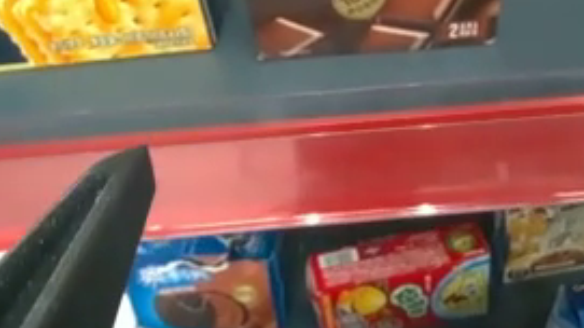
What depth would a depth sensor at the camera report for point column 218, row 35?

29.5 cm

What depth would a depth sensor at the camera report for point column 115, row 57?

29.1 cm

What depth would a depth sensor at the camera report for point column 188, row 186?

27.5 cm

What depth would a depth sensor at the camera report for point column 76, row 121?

27.3 cm

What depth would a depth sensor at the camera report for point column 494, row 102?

26.5 cm

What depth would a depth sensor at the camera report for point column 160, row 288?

63.1 cm

